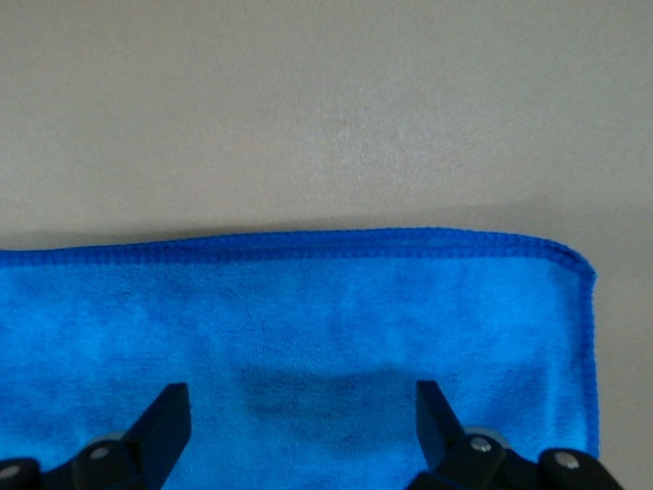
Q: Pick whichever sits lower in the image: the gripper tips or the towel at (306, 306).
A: the gripper tips
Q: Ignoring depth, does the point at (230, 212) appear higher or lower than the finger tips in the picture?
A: higher
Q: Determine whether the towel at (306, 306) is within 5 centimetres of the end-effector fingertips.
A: yep
